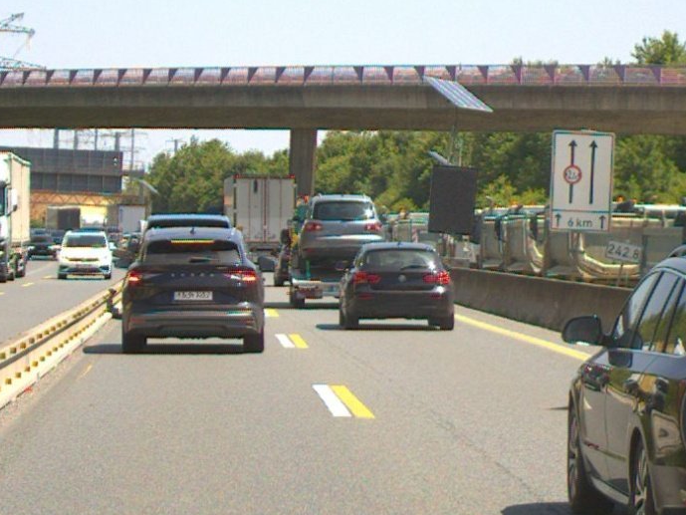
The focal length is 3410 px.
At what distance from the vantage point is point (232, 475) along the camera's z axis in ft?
68.4

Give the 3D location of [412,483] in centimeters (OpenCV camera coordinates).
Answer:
(42, 135, 2045)

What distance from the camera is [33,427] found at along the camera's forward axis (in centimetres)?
2594

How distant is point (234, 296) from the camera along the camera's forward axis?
4247 centimetres

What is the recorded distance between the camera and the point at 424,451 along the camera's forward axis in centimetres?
2351

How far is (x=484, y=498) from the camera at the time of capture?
63.3 feet

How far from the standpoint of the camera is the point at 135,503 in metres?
18.7

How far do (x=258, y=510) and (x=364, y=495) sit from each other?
4.02ft

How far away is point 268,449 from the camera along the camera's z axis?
23563mm

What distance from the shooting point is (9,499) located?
62.0 feet

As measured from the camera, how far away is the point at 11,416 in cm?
2620

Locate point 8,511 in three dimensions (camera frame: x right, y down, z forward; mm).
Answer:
(-1789, 1349, 18199)

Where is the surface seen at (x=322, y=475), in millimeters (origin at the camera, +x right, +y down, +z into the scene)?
(-128, 1324, 20877)
